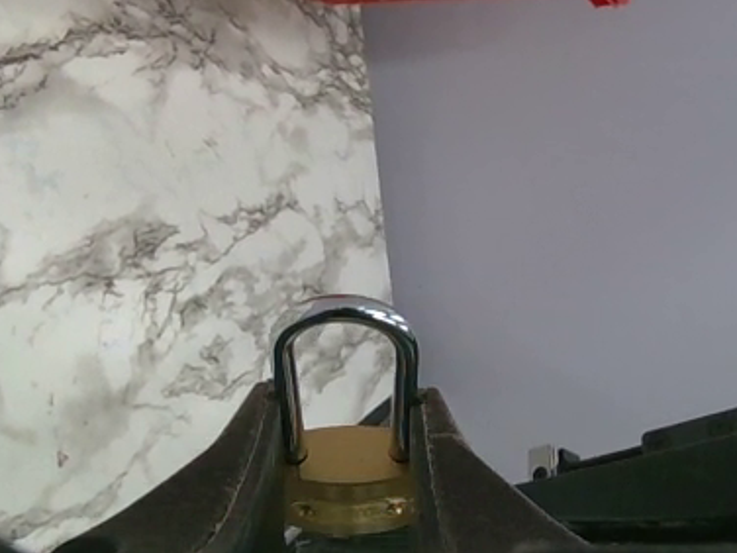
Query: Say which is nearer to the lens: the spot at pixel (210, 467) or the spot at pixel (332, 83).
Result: the spot at pixel (210, 467)
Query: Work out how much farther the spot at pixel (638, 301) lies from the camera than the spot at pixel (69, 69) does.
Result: 0.289 m
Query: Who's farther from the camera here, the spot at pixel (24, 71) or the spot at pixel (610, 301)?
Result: the spot at pixel (610, 301)
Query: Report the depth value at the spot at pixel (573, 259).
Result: 0.711 m
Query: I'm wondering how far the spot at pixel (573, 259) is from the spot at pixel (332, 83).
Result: 0.271 m
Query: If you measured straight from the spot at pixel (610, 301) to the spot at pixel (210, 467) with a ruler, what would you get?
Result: 0.651 m
